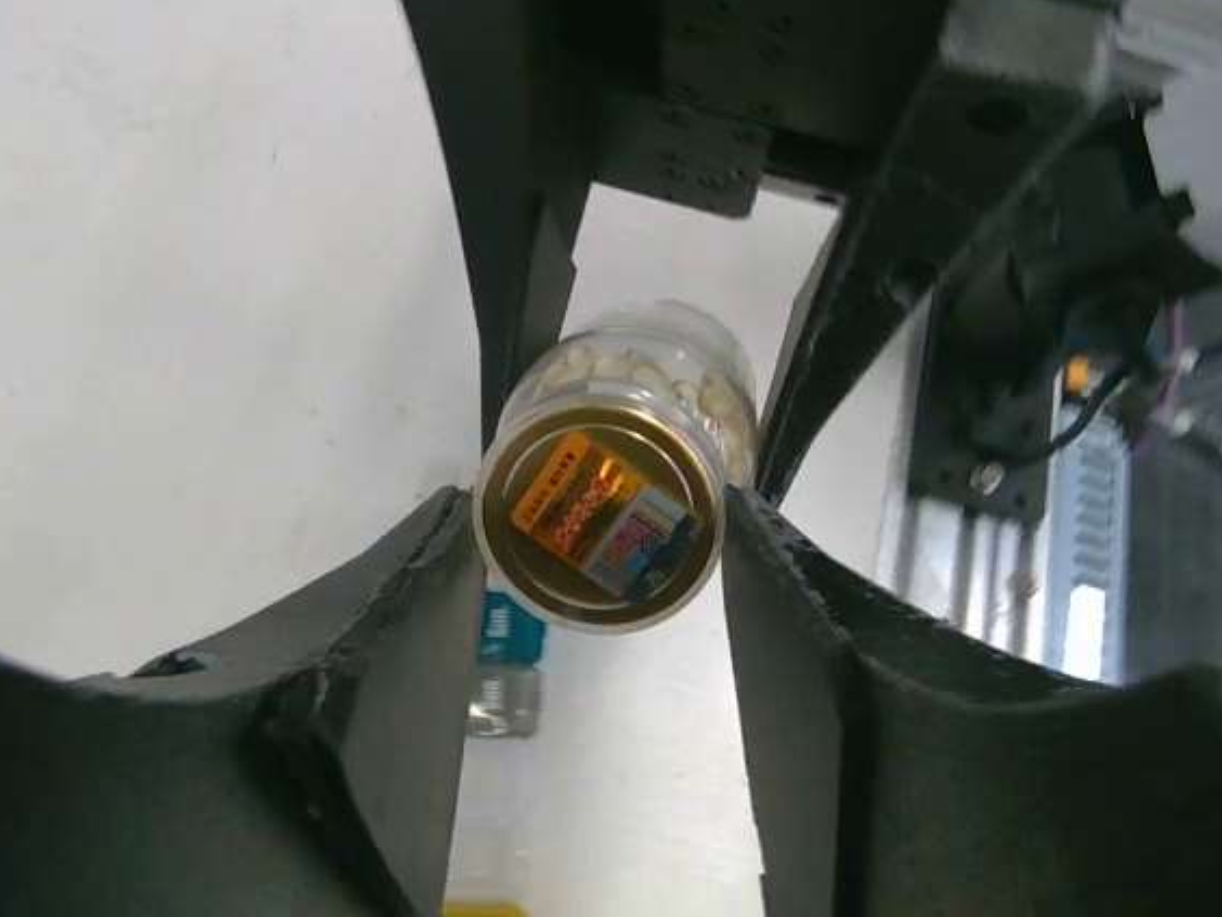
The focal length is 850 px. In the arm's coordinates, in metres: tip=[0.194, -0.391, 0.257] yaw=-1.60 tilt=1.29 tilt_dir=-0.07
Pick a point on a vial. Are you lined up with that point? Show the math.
Vial: at (625, 434)
Spot straight below the gripper: (603, 508)
Error right in the picture: about 0.000 m
Error up in the picture: about 0.004 m
Picture right, in the arm's axes = (cos(yaw), sin(yaw)) = (cos(-1.60), sin(-1.60)) = (-0.029, -1.000)
Picture up, in the arm's axes = (-sin(yaw), cos(yaw)) = (1.000, -0.029)
Move = error right * picture right + error up * picture up = 0.000 * (-0.029, -1.000) + 0.004 * (1.000, -0.029) = (0.004, 0.000) m
Target = tip + move = (0.194, -0.391) + (0.004, 0.000) = (0.198, -0.391) m
Distance to move = sqrt(0.004^2 + 0.000^2) = 0.004 m
Lined up (within 0.02 m)? 0.004 < 0.02, so yes
